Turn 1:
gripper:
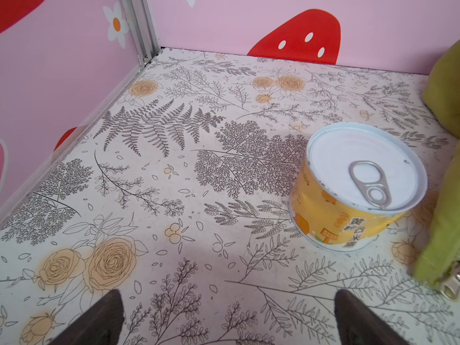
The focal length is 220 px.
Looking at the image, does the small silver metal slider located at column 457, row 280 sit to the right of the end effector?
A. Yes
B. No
A. Yes
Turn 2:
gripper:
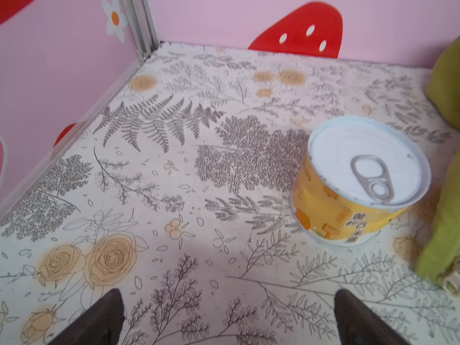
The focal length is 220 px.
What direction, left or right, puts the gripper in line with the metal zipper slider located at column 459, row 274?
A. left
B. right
B. right
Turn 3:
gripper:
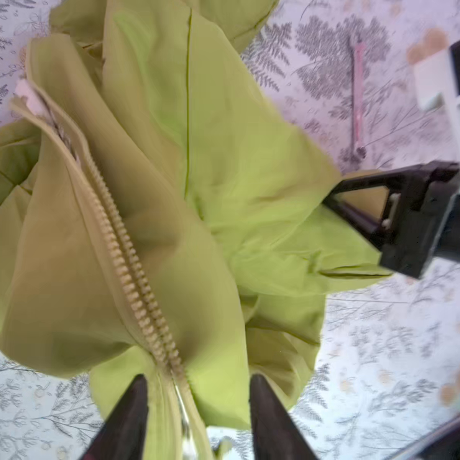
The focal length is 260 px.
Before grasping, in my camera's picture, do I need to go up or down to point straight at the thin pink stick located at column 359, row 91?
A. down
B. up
B. up
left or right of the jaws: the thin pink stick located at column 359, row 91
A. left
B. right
B. right
